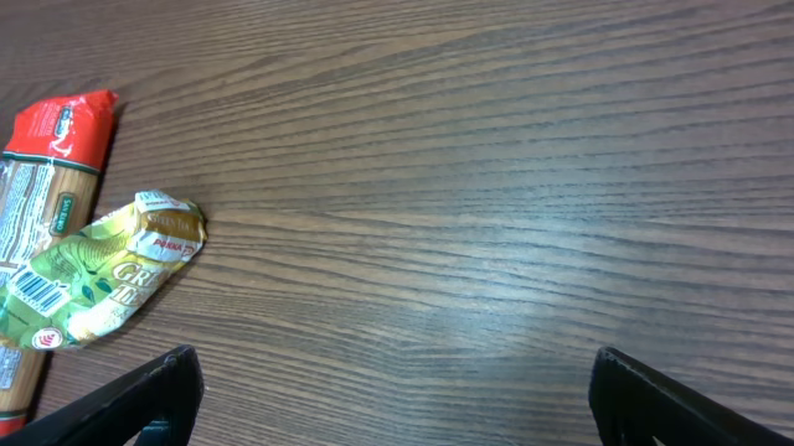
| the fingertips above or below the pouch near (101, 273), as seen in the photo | below |
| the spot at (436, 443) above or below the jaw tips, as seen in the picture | below |
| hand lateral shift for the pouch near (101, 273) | 7 in left |
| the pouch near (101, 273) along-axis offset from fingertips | 6 in |
